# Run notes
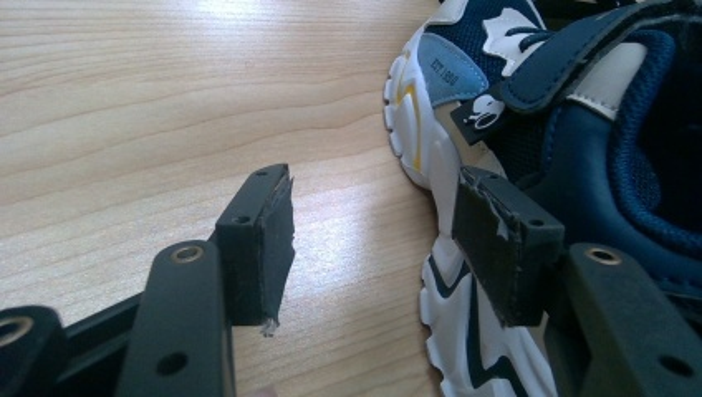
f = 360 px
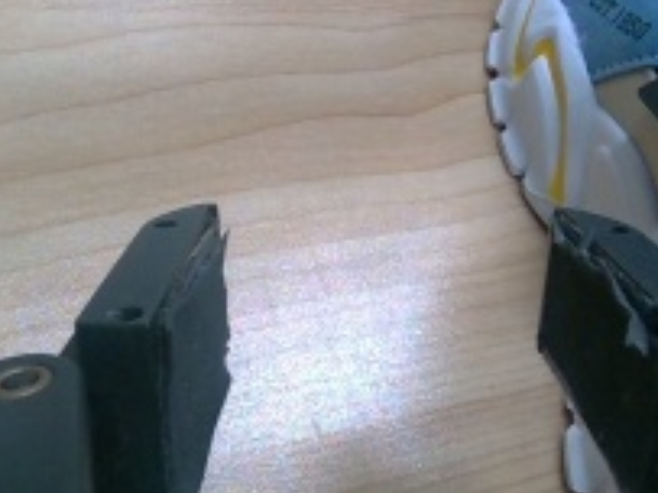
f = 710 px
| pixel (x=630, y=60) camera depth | 14 cm |
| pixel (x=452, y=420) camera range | 13 cm |
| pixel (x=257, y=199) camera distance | 14 cm |
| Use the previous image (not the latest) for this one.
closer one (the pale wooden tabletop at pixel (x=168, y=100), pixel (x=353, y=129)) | the pale wooden tabletop at pixel (x=168, y=100) |
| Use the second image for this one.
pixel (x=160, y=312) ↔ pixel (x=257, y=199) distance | 7 cm |
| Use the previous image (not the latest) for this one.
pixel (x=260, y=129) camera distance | 15 cm |
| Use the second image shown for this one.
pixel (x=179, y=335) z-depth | 8 cm |
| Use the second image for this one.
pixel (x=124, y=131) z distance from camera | 14 cm |
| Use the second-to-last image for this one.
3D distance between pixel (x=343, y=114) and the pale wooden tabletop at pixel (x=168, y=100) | 7 cm |
